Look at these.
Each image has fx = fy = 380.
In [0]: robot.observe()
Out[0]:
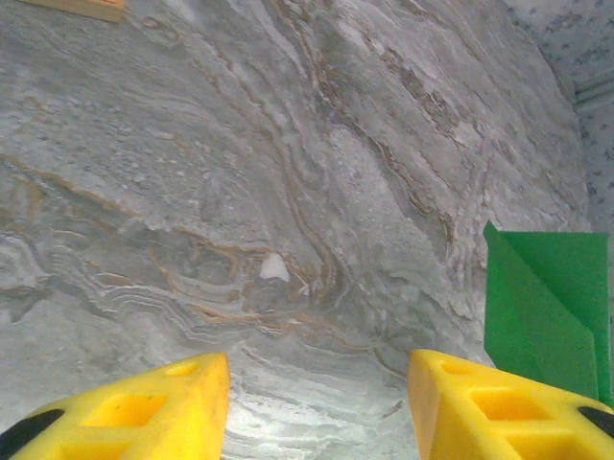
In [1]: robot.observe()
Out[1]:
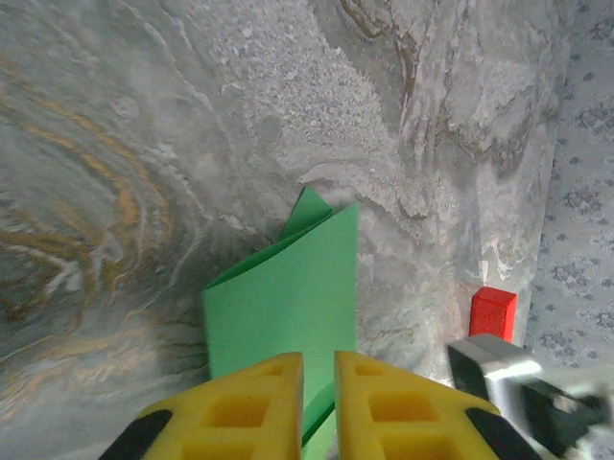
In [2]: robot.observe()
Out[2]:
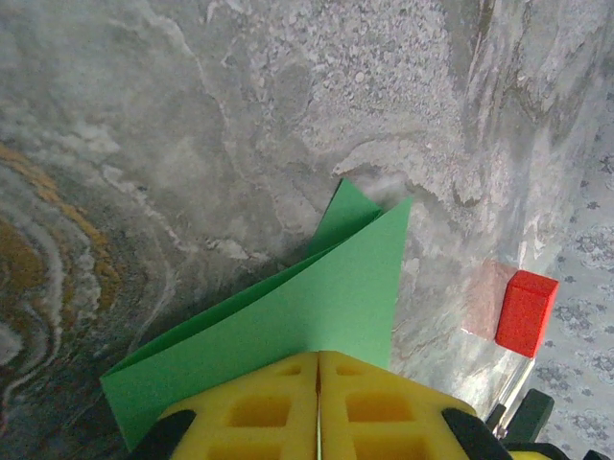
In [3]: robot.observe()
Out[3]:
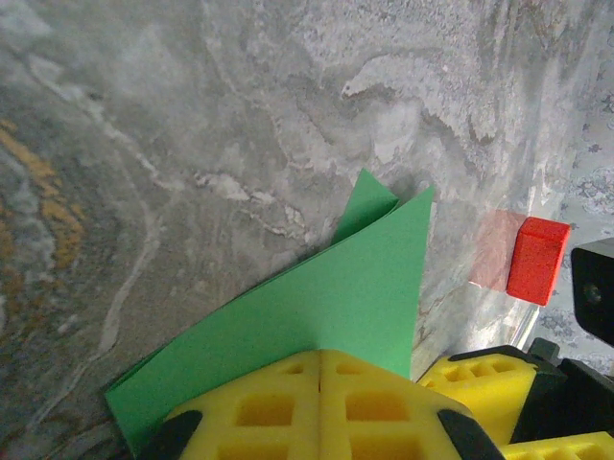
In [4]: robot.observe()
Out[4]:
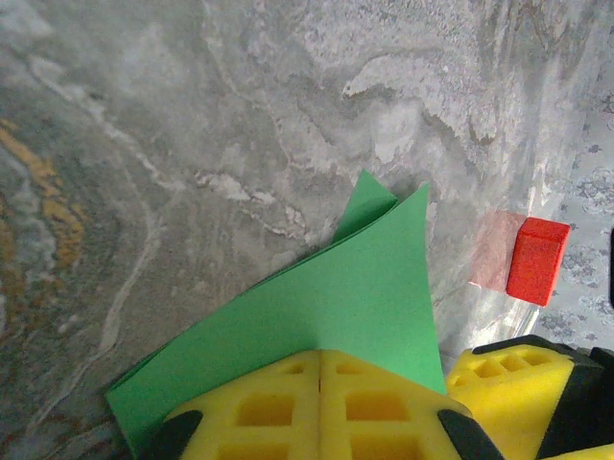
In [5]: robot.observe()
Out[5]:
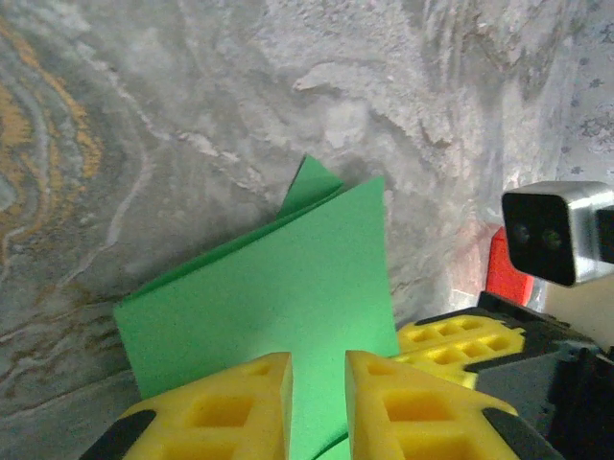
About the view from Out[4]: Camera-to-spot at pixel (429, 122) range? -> 114 millimeters
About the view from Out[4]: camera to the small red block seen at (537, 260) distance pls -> 279 millimeters
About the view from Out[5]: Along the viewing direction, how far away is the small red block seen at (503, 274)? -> 306 millimeters
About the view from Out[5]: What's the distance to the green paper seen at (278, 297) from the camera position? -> 109 millimeters
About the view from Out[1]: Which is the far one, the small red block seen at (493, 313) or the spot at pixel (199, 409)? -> the small red block seen at (493, 313)
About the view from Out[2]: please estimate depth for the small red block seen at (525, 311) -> 290 millimeters
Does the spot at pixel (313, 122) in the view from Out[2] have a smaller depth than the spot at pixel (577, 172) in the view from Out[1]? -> yes
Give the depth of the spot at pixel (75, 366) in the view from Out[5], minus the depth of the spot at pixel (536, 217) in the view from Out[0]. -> -413 millimeters
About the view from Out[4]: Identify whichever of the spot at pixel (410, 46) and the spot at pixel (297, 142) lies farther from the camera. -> the spot at pixel (410, 46)
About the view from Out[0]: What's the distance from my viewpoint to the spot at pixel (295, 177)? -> 266 millimeters
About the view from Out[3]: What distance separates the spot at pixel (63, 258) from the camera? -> 45 millimeters
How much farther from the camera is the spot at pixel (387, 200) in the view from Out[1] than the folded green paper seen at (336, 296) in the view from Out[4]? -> 110 millimeters
